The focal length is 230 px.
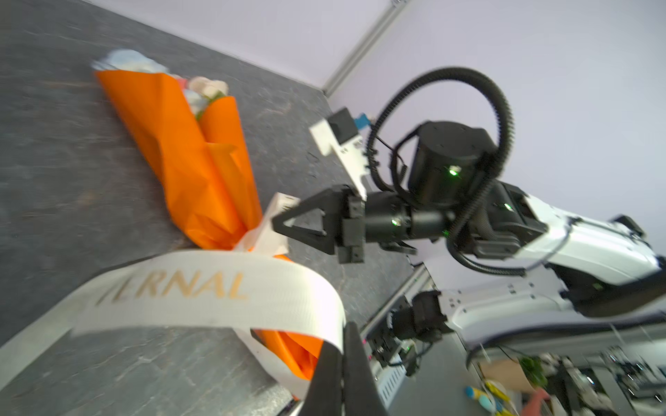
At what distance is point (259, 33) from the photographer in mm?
624

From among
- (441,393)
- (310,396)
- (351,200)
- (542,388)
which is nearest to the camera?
(310,396)

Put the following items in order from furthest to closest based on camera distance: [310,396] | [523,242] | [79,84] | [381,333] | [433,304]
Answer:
[381,333]
[433,304]
[79,84]
[523,242]
[310,396]

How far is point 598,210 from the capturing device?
563 mm

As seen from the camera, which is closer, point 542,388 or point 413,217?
point 413,217

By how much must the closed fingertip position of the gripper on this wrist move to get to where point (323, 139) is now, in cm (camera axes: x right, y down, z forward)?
(-1.4, -11.4, 15.1)

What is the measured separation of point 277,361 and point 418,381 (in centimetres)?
41.3

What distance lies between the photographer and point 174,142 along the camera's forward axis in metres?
0.295

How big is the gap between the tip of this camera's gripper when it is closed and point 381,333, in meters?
0.490

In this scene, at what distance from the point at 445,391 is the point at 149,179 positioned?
778 mm

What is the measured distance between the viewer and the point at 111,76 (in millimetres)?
293

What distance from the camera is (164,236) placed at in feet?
1.079

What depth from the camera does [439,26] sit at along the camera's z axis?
702mm

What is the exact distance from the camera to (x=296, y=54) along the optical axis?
737mm

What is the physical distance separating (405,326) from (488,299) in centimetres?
17.8

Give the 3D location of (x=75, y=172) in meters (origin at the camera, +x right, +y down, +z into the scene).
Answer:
(-0.329, -0.037, 0.294)

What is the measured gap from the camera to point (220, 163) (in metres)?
0.332

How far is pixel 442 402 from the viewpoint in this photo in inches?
22.53

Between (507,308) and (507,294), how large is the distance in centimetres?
2.4

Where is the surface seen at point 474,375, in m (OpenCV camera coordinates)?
(0.423, 0.494, 0.723)

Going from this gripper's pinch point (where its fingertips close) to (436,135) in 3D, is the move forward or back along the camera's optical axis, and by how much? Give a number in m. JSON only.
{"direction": "forward", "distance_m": 0.120}

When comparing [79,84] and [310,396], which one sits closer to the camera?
[310,396]

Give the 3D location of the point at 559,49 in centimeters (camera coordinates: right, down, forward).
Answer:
(53.4, -35.0, 56.3)

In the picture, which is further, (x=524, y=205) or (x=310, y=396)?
(x=524, y=205)

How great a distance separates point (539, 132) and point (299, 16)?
2.289ft

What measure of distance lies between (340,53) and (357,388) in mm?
941

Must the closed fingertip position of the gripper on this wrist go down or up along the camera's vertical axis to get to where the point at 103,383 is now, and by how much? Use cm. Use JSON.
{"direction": "down", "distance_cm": 11.8}
